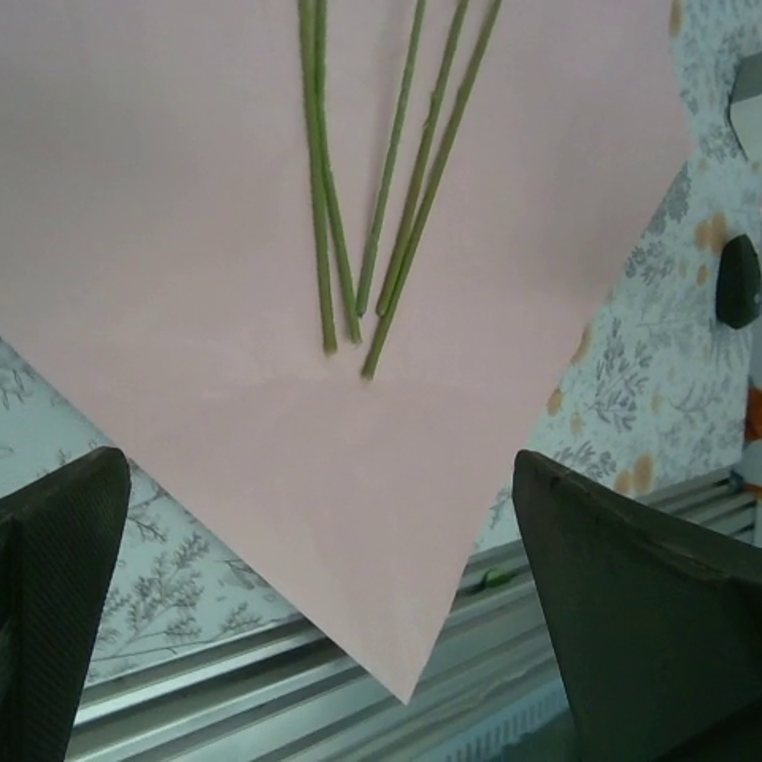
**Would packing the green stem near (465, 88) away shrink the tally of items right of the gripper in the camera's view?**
Yes

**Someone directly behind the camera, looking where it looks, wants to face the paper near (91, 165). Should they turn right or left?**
Left

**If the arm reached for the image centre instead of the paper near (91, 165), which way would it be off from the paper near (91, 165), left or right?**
Right

